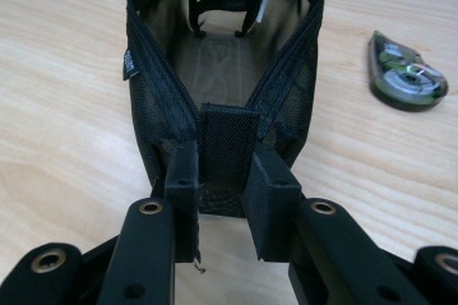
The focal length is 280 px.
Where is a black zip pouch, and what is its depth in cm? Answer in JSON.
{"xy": [221, 55], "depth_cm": 24.6}
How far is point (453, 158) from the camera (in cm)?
18.0
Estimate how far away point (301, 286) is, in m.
0.069
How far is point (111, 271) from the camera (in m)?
0.053
